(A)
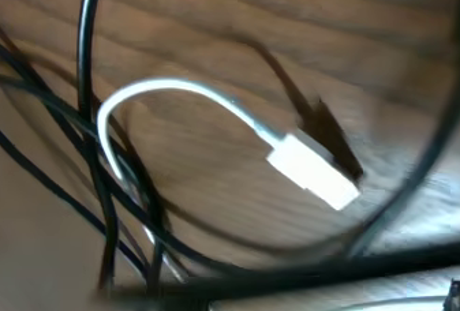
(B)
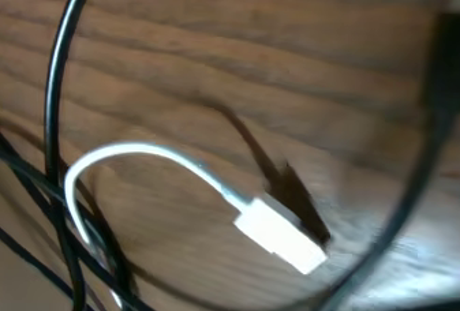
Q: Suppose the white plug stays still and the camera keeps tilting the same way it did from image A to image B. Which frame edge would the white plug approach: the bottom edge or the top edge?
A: The bottom edge.
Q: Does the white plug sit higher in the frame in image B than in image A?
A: No.
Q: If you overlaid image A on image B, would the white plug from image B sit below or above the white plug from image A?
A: Below.
